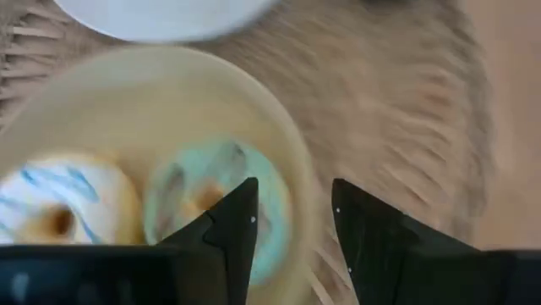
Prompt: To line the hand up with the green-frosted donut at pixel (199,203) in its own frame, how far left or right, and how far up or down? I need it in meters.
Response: 0.051 m left and 0.024 m down.

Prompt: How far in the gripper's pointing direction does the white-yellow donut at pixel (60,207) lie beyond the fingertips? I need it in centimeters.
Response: 3.4 cm.

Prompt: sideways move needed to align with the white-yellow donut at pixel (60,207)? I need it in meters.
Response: 0.127 m left.

